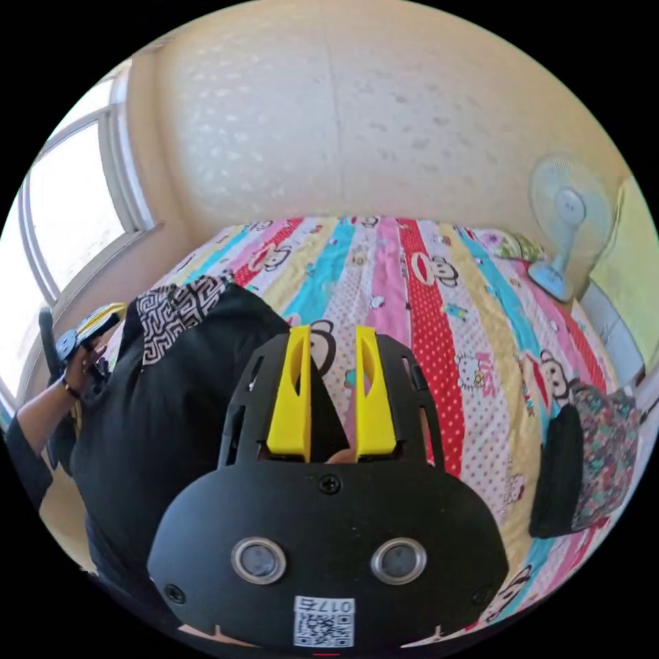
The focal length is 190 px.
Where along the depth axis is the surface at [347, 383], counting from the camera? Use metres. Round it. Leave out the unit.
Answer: 0.36
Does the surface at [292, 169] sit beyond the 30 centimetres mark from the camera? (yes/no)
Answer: Yes.
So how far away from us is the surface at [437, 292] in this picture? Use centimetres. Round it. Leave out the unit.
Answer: 51
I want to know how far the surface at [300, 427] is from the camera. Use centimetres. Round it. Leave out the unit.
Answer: 6
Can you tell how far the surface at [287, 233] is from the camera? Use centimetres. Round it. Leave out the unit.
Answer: 90
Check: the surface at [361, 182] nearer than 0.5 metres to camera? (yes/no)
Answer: No.
